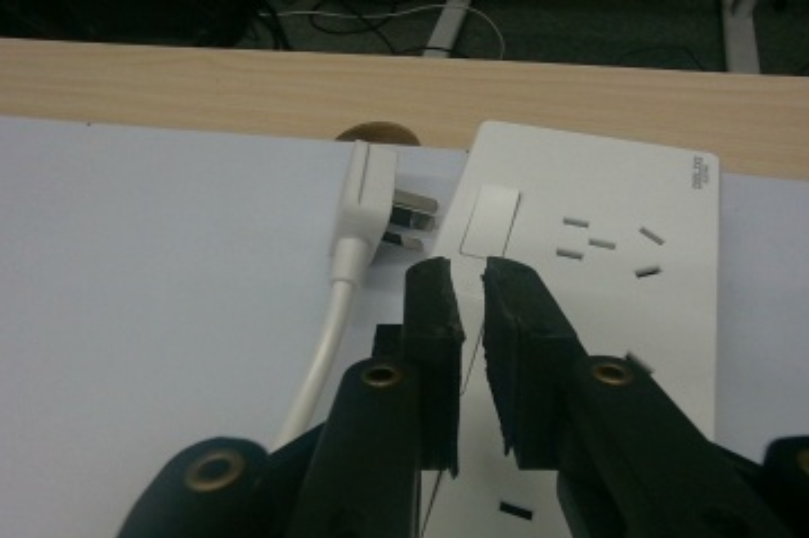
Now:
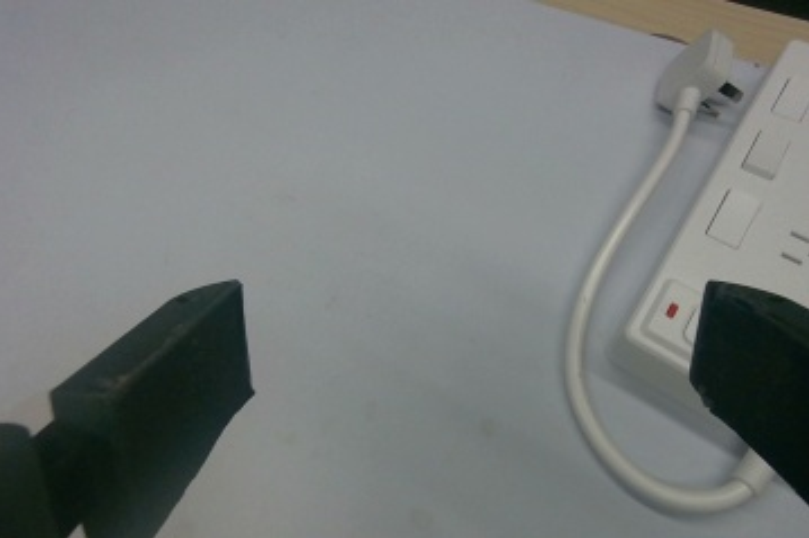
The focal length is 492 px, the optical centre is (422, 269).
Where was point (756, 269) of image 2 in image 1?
out of view
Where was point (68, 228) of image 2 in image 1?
out of view
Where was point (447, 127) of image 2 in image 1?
[23, 381]
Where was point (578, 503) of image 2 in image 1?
out of view
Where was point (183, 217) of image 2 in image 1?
out of view
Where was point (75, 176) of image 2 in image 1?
out of view
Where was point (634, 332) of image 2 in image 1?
out of view
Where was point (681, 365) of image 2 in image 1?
out of view
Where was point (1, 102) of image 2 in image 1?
out of view
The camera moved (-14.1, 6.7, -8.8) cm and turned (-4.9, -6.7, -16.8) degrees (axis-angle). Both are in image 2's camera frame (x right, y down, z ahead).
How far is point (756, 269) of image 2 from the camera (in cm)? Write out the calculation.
Same point in image 1: out of view, so can't triangulate
Depth by eye ~ 19.9 cm
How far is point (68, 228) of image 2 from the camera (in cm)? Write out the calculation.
Same point in image 1: out of view, so can't triangulate
Depth by eye ~ 26.0 cm
